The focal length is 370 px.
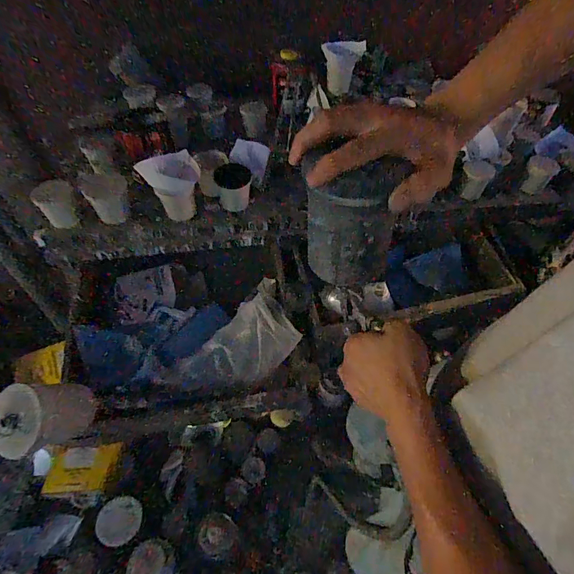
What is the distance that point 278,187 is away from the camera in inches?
31.53

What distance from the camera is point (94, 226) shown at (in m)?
0.753

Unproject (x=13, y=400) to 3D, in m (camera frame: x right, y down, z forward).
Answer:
(-0.417, 0.173, 0.603)

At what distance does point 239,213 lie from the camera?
31.25 inches

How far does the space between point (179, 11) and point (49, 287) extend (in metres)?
0.599

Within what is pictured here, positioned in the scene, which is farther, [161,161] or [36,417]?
[161,161]

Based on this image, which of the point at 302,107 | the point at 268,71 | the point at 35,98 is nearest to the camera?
the point at 35,98

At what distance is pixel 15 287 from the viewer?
0.717m

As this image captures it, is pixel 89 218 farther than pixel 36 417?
Yes

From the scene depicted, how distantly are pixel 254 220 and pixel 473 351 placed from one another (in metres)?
0.578

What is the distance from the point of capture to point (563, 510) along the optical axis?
0.660 feet

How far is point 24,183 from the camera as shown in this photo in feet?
2.261

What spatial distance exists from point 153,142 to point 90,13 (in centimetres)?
24.5

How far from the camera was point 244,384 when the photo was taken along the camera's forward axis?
713 millimetres

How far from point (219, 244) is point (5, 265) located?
38.4cm

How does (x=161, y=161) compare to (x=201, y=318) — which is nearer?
(x=161, y=161)

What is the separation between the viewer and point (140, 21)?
28.47 inches

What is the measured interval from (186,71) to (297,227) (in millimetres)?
447

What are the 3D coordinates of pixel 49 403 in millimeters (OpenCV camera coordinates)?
(-383, 188, 635)

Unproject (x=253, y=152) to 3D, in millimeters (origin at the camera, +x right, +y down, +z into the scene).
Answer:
(-71, -293, 796)

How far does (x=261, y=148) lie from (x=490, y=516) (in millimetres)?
746

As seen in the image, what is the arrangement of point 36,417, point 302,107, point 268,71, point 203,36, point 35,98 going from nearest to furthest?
point 36,417 < point 35,98 < point 203,36 < point 268,71 < point 302,107

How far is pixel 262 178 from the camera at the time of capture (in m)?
0.792
